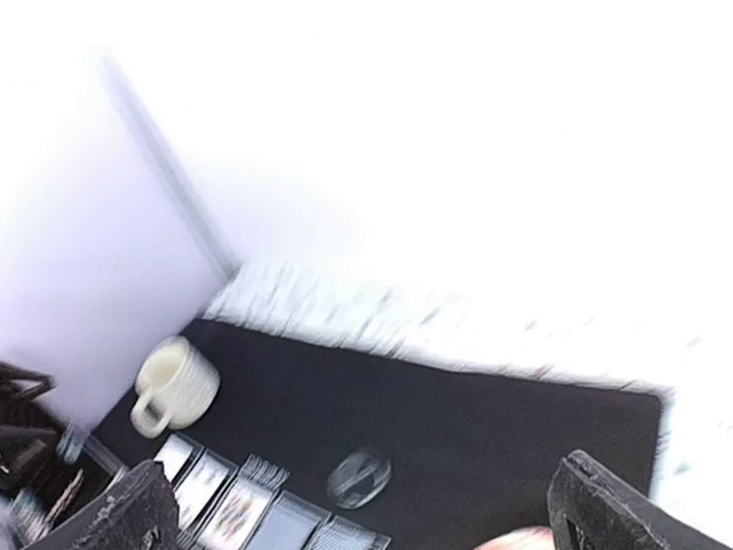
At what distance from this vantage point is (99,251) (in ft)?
2.405

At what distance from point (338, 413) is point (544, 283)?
31.5cm

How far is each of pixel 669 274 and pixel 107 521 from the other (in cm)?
55.9

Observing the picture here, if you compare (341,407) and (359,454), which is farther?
(341,407)

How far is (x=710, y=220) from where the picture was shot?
1.248ft

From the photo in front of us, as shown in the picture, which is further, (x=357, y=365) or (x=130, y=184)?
(x=130, y=184)

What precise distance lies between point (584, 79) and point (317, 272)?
569 mm

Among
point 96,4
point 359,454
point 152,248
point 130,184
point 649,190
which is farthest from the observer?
point 152,248

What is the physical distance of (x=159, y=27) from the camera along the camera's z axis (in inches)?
22.73

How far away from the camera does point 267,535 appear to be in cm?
45.8

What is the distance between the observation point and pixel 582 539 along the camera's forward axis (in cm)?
8.2

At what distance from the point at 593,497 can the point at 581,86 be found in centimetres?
39.9

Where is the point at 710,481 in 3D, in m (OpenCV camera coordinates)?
(0.338, 0.206, 0.328)

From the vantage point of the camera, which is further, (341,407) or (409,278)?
(409,278)

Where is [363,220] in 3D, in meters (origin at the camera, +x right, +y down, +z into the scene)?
(-0.004, -0.079, 0.662)

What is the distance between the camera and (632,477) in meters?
0.370

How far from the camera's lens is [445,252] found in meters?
0.625

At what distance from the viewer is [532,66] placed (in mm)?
383

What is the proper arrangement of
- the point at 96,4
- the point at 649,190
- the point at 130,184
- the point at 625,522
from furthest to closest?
the point at 130,184 → the point at 96,4 → the point at 649,190 → the point at 625,522

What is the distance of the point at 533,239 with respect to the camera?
0.528m

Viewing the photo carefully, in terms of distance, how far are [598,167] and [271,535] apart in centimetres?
53.7

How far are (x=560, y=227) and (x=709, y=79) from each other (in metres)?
0.244

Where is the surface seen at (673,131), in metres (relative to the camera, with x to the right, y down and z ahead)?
(0.291, -0.132, 0.347)
